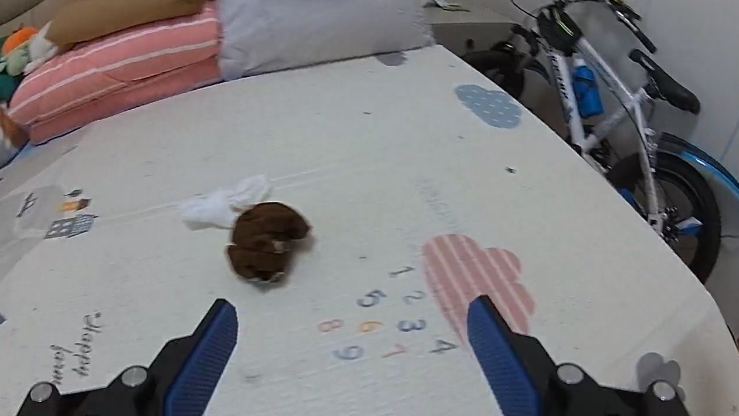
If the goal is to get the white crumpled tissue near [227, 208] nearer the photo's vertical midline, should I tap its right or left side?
Left.
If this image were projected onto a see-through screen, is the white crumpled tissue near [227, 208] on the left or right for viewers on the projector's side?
Left.
